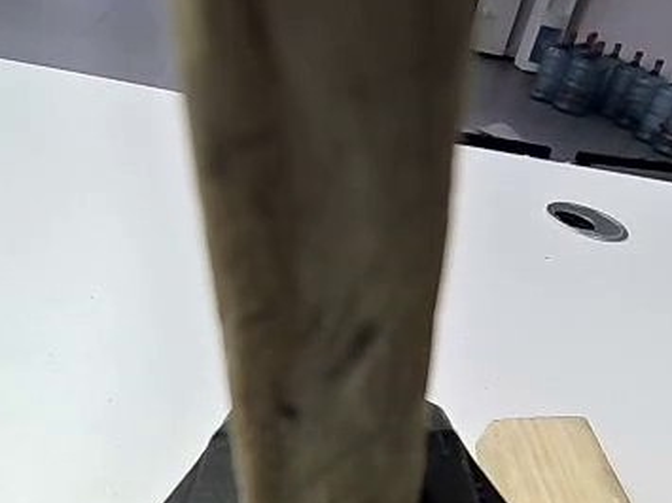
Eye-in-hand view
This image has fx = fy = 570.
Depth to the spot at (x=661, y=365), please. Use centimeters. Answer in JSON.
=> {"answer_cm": 27.4}
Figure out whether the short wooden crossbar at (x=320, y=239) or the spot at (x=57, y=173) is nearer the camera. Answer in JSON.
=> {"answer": "short wooden crossbar at (x=320, y=239)"}
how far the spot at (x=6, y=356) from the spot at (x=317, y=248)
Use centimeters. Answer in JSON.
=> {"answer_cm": 19.5}
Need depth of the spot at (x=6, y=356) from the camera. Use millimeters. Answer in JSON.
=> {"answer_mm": 198}
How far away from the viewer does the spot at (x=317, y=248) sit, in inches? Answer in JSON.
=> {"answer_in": 1.7}
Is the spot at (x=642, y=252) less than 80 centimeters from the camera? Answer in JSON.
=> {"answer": true}
